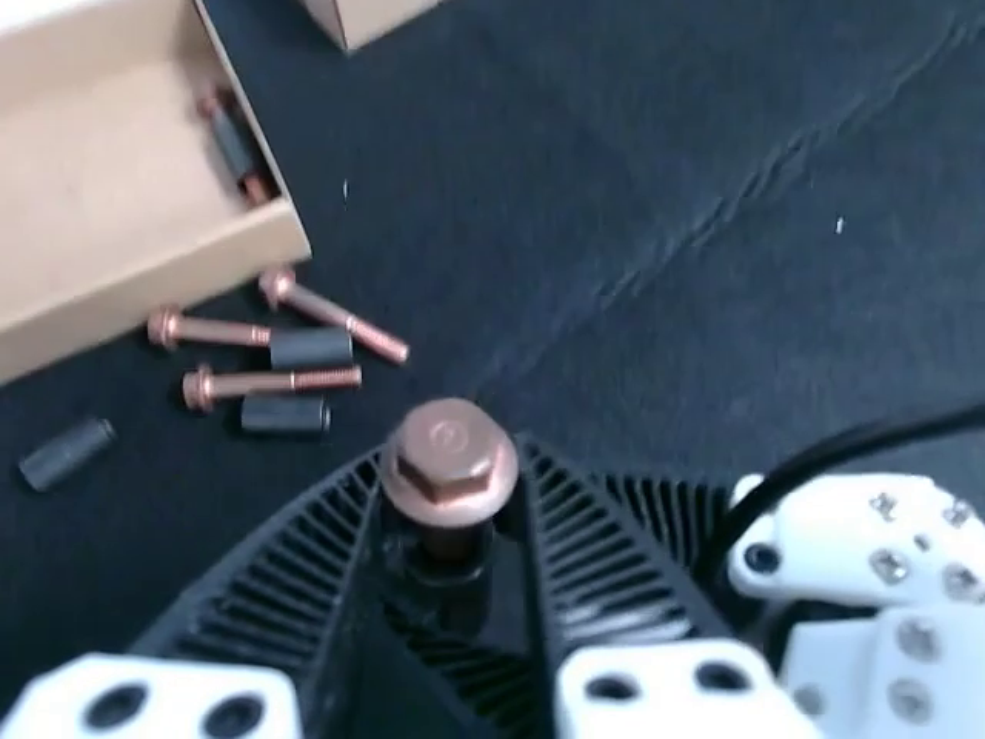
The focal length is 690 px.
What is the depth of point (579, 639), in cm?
8.0
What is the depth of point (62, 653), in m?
0.267
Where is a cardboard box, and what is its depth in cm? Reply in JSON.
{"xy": [140, 270], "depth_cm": 27.7}
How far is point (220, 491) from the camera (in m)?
0.291
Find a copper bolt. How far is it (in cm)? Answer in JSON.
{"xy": [448, 456], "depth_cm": 10.8}
